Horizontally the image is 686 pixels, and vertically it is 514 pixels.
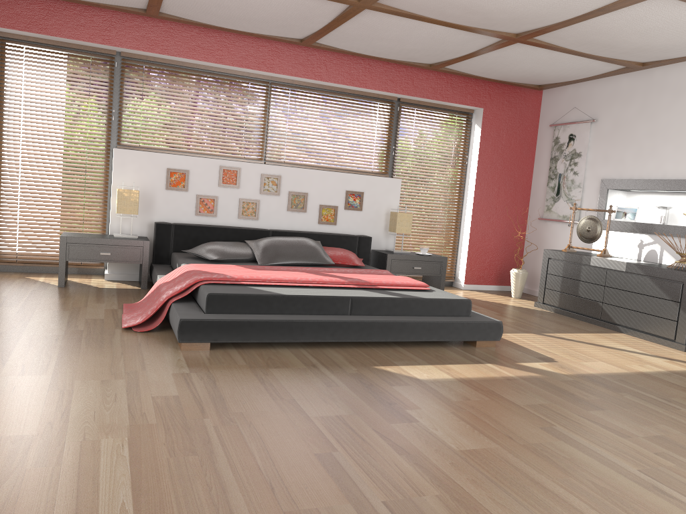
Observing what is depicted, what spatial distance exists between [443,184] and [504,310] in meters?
1.87

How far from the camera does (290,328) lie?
11.6ft

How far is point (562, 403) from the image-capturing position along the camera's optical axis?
3.02 m

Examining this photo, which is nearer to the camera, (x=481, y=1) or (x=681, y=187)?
(x=481, y=1)

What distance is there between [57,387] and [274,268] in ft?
7.29

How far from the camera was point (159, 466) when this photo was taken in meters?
1.96

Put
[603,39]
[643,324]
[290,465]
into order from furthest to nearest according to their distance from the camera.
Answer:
[643,324] > [603,39] > [290,465]

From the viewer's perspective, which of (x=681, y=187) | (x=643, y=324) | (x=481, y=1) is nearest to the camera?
(x=481, y=1)

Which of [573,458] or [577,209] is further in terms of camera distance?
[577,209]

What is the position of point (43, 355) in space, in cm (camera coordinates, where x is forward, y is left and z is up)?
(303, 153, -50)

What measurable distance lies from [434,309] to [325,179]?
2.46m

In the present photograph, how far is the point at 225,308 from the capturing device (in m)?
3.54

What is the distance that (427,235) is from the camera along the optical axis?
6926 mm

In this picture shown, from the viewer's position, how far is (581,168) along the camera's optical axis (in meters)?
6.39

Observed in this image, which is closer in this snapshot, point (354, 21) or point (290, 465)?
point (290, 465)

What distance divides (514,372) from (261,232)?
9.80 feet

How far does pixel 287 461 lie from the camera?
2080mm

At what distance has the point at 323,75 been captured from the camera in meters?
6.05

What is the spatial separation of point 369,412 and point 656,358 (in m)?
2.66

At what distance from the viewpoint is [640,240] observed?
567 centimetres

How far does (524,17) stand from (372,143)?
258cm

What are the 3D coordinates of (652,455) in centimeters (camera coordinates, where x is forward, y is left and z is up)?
(243, -127, -81)

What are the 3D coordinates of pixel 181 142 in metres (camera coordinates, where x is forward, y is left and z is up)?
(5.80, 1.57, 1.12)
